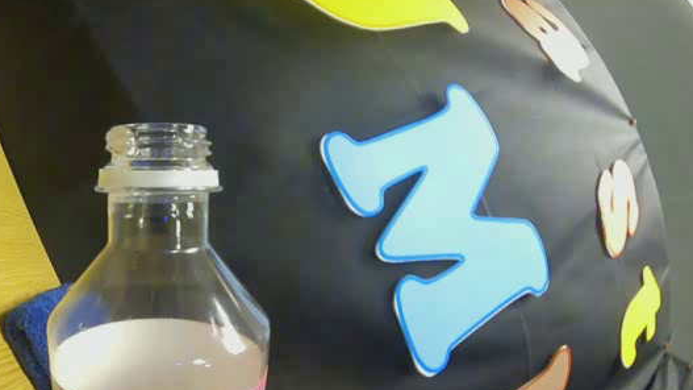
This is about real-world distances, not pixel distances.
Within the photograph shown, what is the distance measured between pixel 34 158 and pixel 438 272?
559mm

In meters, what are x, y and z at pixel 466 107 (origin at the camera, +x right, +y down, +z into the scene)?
(0.208, -0.160, 0.653)

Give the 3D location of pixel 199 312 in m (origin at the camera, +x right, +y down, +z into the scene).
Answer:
(-0.031, 0.029, 0.084)

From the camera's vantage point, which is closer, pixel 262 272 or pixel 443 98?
pixel 262 272

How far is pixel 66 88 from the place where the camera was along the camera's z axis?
1.333 feet

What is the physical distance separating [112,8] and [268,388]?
0.595 meters

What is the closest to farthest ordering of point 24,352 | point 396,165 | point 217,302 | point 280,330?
point 217,302
point 24,352
point 280,330
point 396,165

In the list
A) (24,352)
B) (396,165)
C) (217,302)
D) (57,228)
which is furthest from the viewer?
(396,165)

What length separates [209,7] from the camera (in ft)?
1.607

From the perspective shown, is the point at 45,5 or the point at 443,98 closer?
the point at 45,5

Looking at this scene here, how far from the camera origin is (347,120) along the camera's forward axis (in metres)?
0.546

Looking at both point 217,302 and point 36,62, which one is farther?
point 36,62

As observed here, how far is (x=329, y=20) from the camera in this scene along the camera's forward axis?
558 mm

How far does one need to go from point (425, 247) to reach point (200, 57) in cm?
40.3

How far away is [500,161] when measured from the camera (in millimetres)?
674

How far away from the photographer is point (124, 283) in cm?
8.0

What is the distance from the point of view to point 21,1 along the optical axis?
38.2cm

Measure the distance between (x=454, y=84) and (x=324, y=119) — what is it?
260 millimetres

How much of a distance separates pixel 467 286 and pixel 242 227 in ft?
1.178

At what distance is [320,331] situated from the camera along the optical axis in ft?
1.634

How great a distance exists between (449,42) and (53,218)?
2.202ft

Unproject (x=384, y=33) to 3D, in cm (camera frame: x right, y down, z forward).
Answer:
(8.3, -27.2, 59.8)

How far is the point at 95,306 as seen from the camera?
0.250ft
